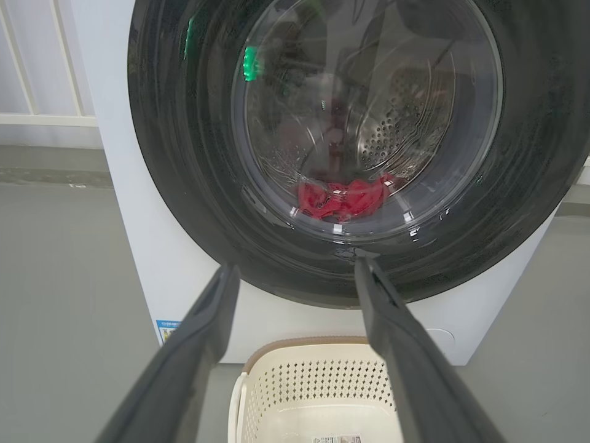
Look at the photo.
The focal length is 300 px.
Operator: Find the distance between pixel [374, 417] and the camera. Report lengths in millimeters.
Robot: 497 millimeters or so.
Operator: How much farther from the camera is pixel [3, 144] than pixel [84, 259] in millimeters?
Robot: Just about 360 millimeters.
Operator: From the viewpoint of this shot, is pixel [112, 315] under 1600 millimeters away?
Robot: yep
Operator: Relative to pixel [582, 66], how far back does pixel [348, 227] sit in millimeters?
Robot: That's about 174 millimeters.
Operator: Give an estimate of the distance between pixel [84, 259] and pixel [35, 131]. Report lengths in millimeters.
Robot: Around 686 millimeters.
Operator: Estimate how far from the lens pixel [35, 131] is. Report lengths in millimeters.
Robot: Pixel [35, 131] sits about 1105 millimeters away.
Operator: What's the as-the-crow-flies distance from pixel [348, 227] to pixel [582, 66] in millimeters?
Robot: I'd say 302 millimeters.
